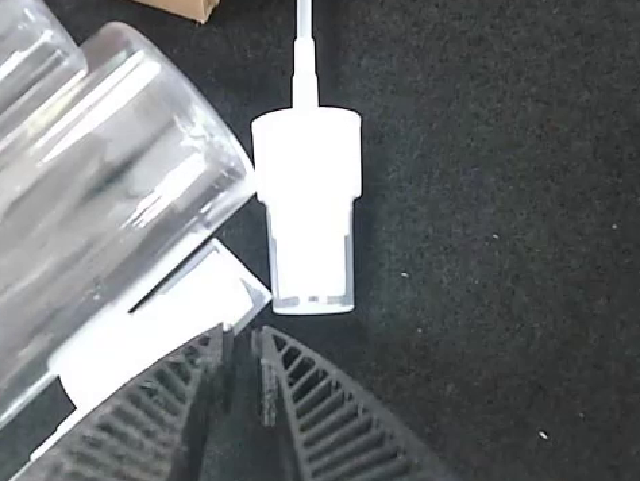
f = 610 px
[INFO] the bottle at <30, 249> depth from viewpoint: 12.8 cm.
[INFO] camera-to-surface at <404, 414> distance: 14.0 cm.
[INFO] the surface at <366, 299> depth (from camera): 14.2 cm.
